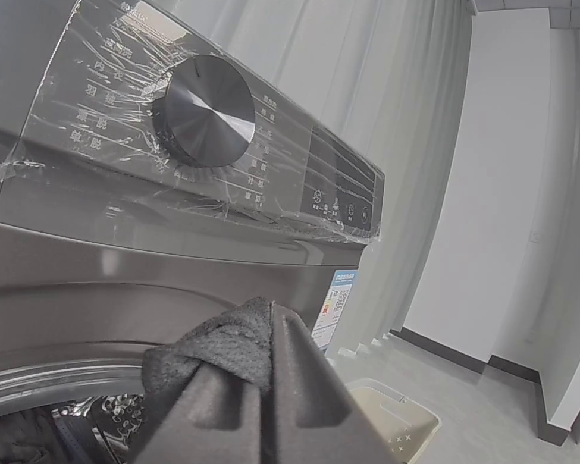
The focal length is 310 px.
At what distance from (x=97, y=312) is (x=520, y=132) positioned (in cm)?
273.8

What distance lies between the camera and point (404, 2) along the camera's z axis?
119.9 cm

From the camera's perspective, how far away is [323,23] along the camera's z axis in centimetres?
86.6

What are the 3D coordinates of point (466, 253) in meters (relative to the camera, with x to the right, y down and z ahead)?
(1.330, 0.212, 2.236)

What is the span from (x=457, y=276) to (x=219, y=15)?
237.1 cm

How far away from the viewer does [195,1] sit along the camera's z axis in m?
0.578

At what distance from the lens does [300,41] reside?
82.7 centimetres

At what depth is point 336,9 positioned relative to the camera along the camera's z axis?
888mm

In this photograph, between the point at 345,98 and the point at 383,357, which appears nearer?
the point at 345,98

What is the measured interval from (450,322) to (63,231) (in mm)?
2623

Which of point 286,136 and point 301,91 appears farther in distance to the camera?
point 301,91

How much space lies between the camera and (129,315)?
17.9 cm

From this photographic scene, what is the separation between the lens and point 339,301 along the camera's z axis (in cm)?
39.5

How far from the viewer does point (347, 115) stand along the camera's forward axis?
1103mm

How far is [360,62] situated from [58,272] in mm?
1216

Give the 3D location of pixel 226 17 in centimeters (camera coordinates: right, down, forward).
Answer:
(-14.9, -51.3, 61.3)

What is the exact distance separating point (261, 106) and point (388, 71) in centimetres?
130.0

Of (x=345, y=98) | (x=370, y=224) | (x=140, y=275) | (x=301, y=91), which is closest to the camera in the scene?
(x=140, y=275)

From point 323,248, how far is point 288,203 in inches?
3.62

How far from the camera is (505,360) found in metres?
2.096

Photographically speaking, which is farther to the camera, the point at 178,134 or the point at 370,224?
the point at 370,224

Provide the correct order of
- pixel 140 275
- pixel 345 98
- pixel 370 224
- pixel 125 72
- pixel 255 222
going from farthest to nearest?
pixel 345 98 → pixel 370 224 → pixel 255 222 → pixel 140 275 → pixel 125 72

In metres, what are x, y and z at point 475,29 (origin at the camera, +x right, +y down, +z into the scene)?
(1.720, -1.669, 2.128)
